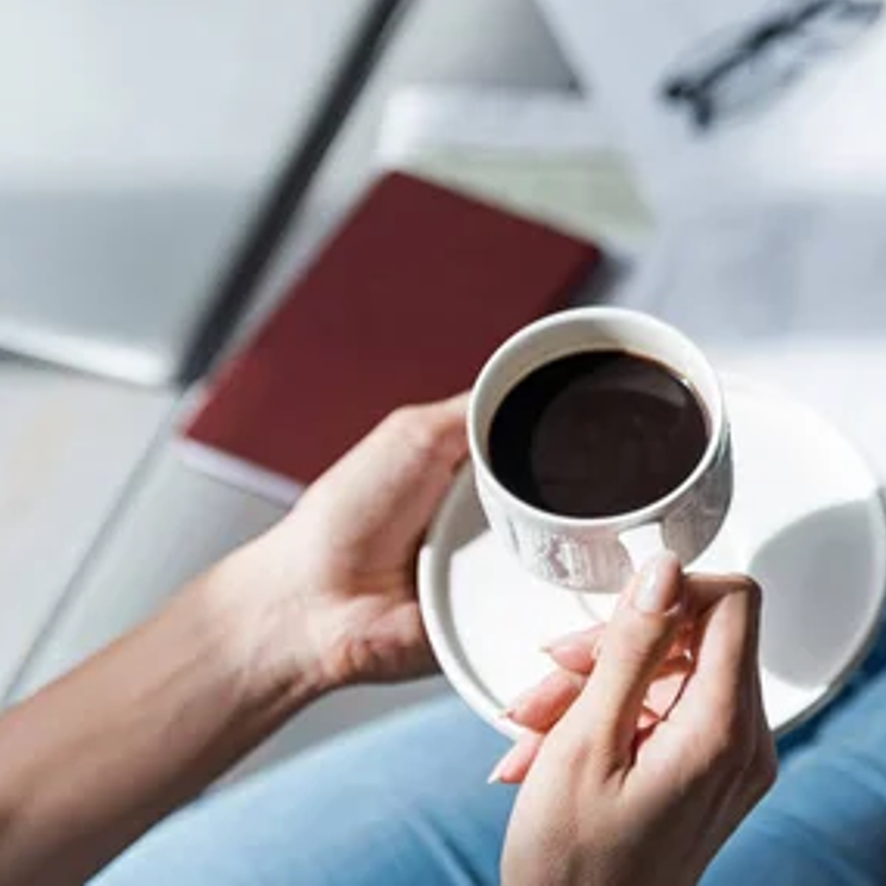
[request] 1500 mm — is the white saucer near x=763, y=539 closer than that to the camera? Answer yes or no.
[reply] Yes
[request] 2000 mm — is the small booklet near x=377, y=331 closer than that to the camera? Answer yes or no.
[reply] Yes
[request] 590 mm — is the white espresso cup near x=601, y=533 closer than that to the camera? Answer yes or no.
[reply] No
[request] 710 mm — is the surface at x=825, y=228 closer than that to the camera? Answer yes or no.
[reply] No
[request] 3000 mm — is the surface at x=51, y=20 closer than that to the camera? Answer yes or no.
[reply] Yes
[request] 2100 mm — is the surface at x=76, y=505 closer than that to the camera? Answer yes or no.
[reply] Yes
